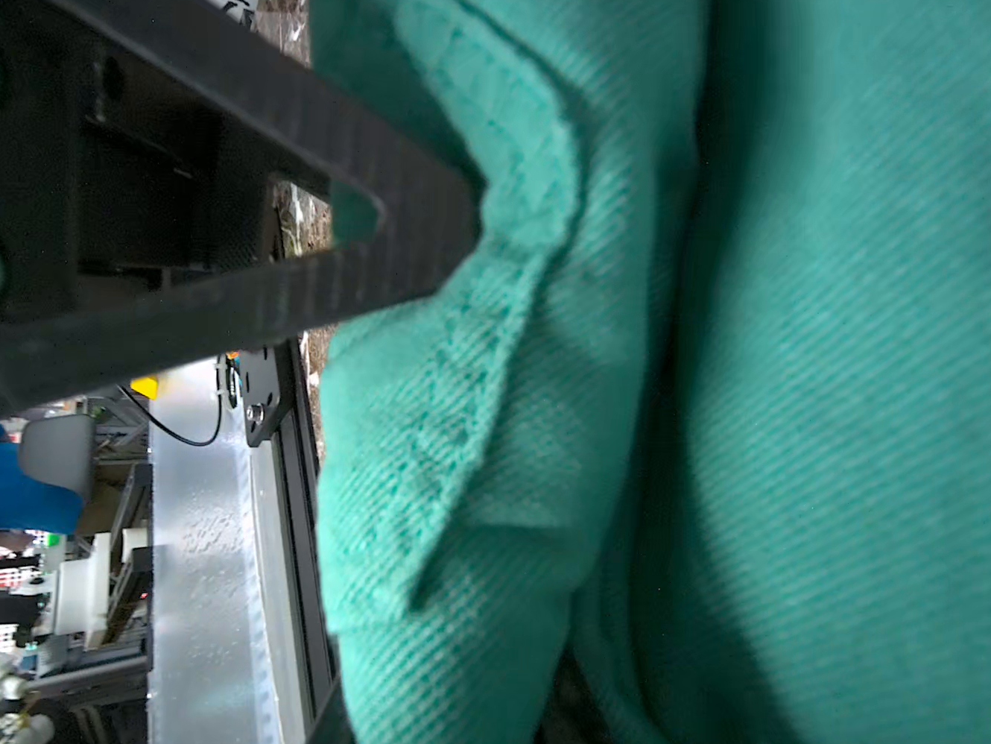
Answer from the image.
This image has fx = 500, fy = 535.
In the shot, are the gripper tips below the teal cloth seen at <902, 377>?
Yes.
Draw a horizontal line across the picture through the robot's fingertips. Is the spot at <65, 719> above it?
No.
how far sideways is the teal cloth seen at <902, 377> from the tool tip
My estimate is 4.5 centimetres to the right.
